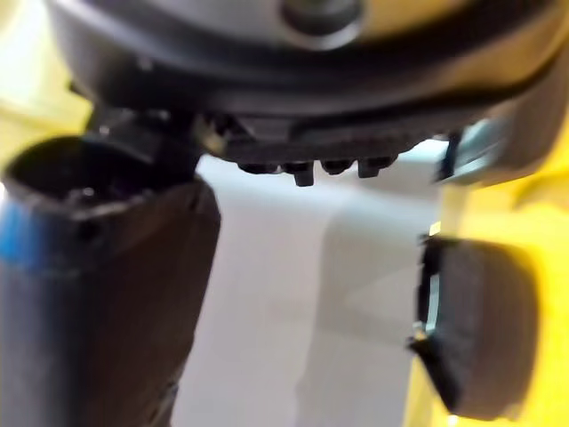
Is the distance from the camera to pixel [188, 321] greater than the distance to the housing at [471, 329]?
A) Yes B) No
B) No
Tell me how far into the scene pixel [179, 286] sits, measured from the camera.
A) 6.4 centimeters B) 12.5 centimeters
A) 6.4 centimeters
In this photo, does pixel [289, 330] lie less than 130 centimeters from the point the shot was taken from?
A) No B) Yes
B) Yes
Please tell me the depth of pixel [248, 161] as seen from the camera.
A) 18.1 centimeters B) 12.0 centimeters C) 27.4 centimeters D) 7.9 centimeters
D) 7.9 centimeters
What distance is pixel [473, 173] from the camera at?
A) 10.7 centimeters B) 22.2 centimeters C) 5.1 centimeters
B) 22.2 centimeters
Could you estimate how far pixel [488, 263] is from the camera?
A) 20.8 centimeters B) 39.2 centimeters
A) 20.8 centimeters
